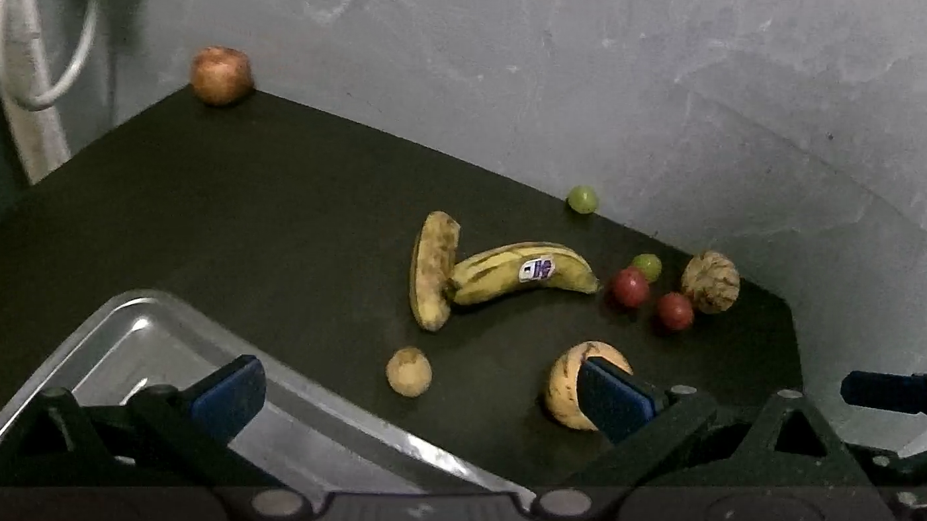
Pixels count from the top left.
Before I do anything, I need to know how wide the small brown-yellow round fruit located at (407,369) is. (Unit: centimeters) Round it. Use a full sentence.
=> The breadth of the small brown-yellow round fruit located at (407,369) is about 3 cm.
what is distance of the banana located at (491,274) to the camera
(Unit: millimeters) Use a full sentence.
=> Relative to the camera, the banana located at (491,274) sits at a depth of 304 mm.
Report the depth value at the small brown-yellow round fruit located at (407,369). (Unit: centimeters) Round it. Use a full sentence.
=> From the viewpoint of this photo, the small brown-yellow round fruit located at (407,369) is 27 cm away.
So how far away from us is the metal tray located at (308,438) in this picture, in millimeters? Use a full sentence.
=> Relative to the camera, the metal tray located at (308,438) sits at a depth of 252 mm.
